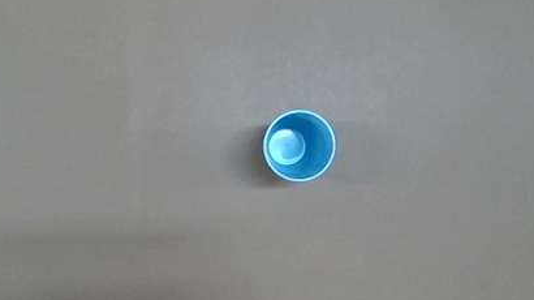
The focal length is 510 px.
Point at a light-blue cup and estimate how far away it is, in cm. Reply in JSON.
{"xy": [298, 142], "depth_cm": 65.9}
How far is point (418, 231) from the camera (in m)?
0.678
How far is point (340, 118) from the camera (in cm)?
66.3
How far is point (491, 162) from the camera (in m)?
0.673
